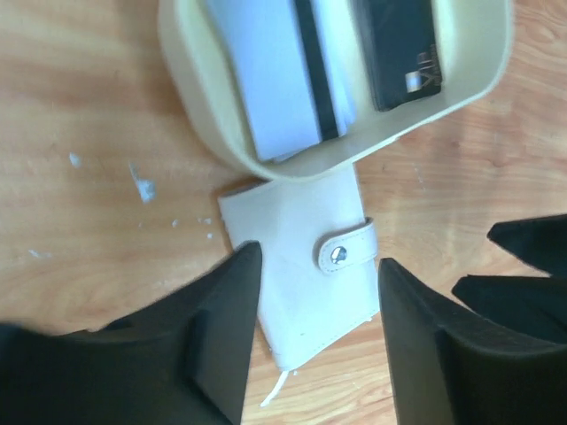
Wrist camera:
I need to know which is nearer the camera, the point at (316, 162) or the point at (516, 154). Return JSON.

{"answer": "point at (316, 162)"}

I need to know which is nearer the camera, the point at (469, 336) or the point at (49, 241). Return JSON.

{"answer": "point at (469, 336)"}

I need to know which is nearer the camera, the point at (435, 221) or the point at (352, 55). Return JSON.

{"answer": "point at (352, 55)"}

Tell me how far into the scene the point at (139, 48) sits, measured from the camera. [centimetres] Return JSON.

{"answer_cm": 16.5}

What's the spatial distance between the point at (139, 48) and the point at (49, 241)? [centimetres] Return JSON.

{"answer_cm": 8.7}

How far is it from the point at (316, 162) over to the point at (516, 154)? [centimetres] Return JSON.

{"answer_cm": 23.0}

